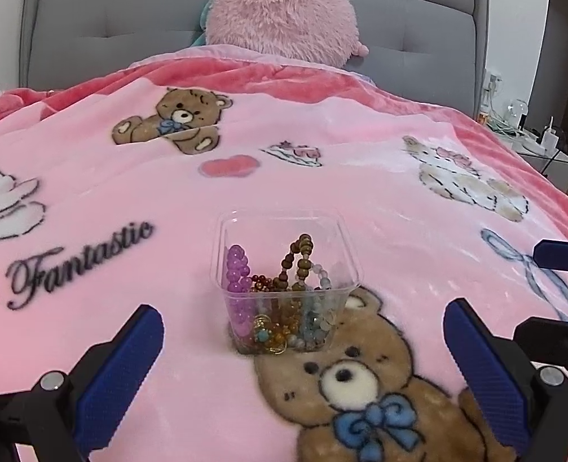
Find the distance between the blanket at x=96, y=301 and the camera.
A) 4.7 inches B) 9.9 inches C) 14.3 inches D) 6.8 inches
B
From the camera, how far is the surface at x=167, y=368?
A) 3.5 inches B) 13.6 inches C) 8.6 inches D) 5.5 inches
C
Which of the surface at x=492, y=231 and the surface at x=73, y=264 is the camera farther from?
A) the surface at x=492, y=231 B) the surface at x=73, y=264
A
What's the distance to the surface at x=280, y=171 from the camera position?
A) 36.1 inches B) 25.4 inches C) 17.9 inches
C
